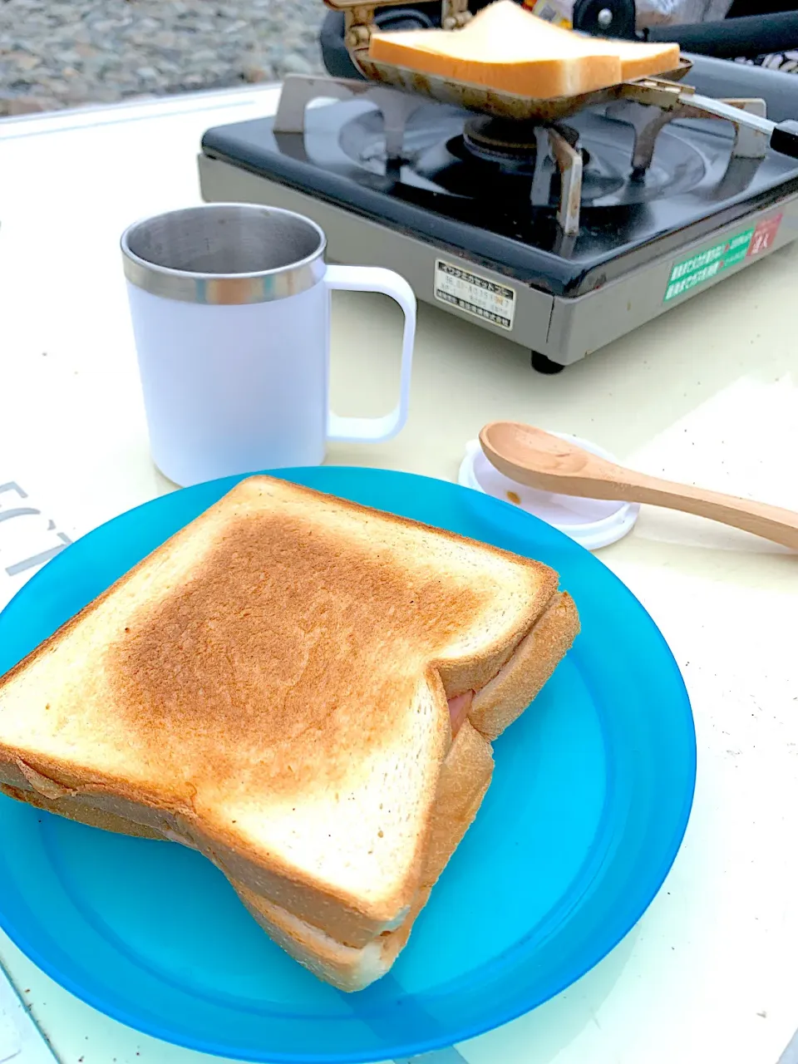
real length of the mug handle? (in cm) around 7.3 cm
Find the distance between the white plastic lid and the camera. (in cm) around 49.4 cm
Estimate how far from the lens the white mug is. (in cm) around 44.3 cm
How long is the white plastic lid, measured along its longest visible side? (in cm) around 8.0 cm
